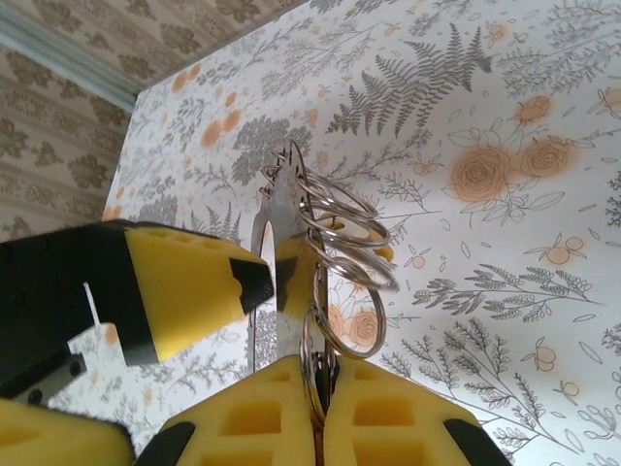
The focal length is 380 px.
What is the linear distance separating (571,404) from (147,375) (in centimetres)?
42.3

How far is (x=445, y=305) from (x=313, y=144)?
0.693 ft

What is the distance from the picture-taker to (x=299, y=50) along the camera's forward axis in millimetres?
453

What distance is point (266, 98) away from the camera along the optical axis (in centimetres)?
46.4

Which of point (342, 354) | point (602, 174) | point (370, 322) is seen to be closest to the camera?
point (342, 354)

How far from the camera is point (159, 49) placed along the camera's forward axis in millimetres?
658

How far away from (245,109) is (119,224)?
1.180 ft

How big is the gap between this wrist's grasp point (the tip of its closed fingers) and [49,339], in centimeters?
10.6

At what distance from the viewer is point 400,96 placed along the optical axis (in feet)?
1.116

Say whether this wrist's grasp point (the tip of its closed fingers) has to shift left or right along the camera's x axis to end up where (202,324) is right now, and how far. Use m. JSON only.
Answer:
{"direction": "left", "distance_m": 0.046}

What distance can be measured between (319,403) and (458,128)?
0.905 feet

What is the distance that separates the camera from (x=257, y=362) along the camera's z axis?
0.351 metres

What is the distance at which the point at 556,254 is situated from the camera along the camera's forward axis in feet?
0.760

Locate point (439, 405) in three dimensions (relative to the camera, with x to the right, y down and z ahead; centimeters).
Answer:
(2.2, 3.1, 6.7)

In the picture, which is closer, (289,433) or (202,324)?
(289,433)

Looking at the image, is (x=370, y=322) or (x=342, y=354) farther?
(x=370, y=322)

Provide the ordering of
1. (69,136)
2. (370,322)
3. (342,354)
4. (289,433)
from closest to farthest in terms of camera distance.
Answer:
(289,433) → (342,354) → (370,322) → (69,136)

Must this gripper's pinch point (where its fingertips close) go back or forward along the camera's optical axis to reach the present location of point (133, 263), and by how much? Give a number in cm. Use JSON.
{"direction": "forward", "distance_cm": 5.9}

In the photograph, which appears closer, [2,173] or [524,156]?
[524,156]

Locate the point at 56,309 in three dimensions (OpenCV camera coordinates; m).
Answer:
(-0.096, 0.029, 0.140)

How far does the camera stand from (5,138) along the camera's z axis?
0.624 metres

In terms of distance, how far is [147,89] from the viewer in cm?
70.9

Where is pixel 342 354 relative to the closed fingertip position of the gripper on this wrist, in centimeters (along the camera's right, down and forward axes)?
(0.5, -0.9, -1.1)

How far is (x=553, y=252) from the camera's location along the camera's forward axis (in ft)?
0.763

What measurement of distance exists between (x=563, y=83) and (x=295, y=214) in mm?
260

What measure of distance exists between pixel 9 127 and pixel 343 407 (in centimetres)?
79.2

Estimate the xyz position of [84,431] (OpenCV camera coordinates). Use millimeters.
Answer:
(-33, 28, 54)
